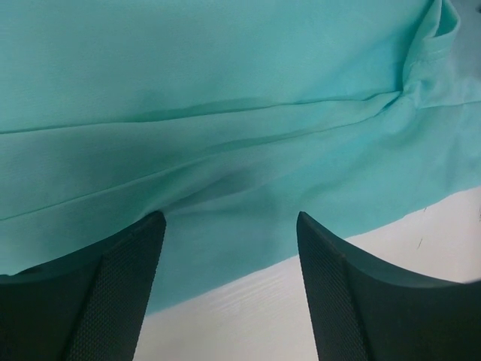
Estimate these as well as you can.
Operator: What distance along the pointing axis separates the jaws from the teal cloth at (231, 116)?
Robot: I'd say 49 millimetres.
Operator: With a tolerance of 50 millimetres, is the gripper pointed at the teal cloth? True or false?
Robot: true
